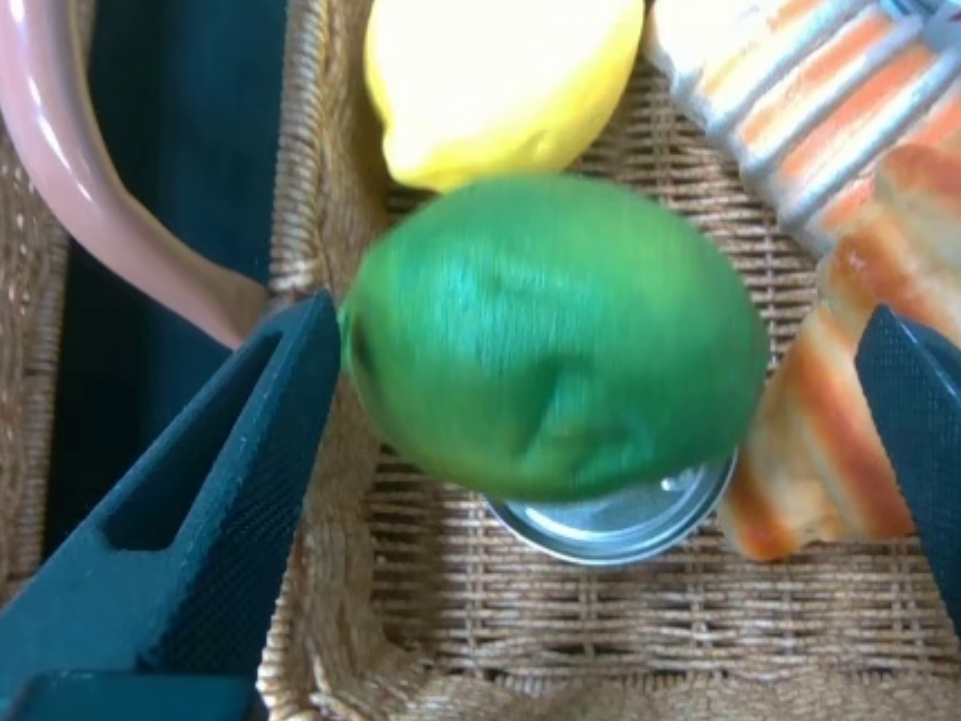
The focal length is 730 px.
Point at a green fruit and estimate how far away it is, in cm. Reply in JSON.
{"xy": [556, 339], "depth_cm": 11.4}
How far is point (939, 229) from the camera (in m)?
0.146
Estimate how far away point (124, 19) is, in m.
0.247
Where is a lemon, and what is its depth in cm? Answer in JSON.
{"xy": [507, 27], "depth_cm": 17.0}
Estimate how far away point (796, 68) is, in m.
0.190
